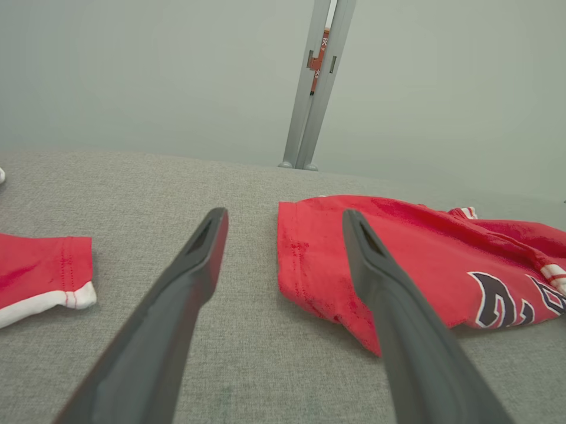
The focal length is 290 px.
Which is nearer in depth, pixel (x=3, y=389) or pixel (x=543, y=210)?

pixel (x=3, y=389)

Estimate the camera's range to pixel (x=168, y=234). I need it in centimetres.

25

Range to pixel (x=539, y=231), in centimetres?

32

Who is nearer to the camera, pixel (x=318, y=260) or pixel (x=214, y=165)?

pixel (x=318, y=260)

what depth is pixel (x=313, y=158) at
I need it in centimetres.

75

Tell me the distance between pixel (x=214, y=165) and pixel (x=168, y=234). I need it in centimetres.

16

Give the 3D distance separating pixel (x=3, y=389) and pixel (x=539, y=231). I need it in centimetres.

48

